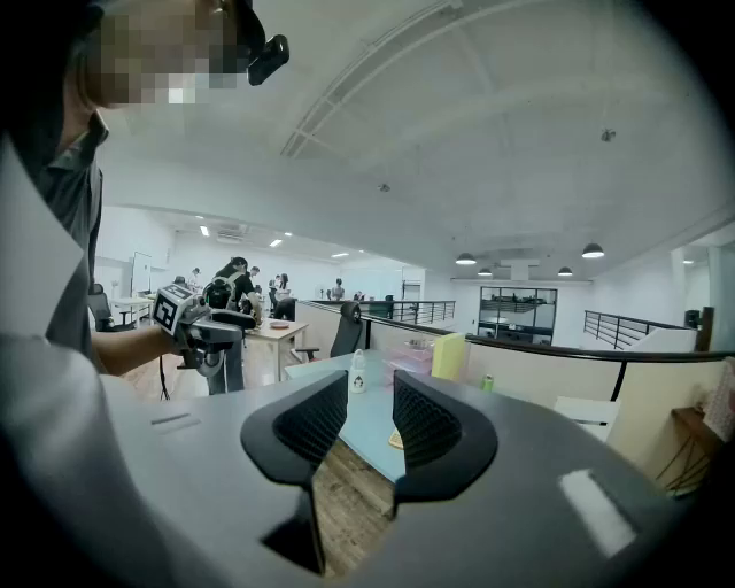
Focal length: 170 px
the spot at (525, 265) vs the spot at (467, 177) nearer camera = spot at (467, 177)
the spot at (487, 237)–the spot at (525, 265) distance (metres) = 1.76
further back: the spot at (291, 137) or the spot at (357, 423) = spot at (291, 137)
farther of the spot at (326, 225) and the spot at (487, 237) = spot at (487, 237)
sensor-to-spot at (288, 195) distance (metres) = 2.56
